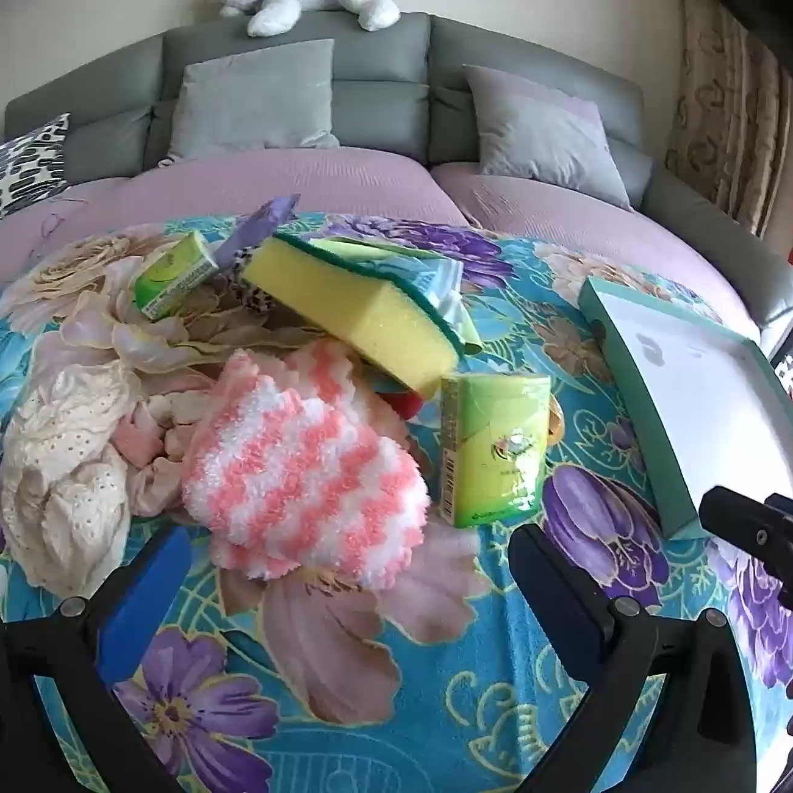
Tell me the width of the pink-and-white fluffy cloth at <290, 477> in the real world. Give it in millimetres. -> In reality, the pink-and-white fluffy cloth at <290, 477> is 87 mm wide.
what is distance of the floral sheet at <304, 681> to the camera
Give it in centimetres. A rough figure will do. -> The floral sheet at <304, 681> lies at roughly 11 cm from the camera.
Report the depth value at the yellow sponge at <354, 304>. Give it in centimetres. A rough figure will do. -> Relative to the camera, the yellow sponge at <354, 304> sits at a depth of 12 cm.
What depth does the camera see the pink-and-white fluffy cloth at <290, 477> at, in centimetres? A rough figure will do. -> Looking through the camera, the pink-and-white fluffy cloth at <290, 477> is about 13 cm away.
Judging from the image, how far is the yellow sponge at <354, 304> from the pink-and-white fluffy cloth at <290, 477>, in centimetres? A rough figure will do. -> Straight-line distance, the yellow sponge at <354, 304> to the pink-and-white fluffy cloth at <290, 477>: 7 cm.
